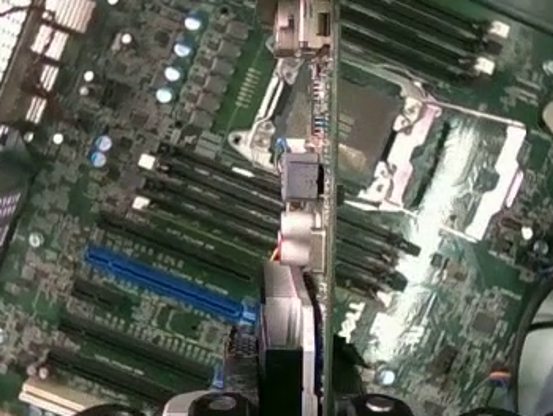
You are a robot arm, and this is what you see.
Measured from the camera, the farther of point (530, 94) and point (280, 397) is point (530, 94).
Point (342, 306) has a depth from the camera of 35.4 centimeters.
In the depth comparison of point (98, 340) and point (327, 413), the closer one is point (327, 413).
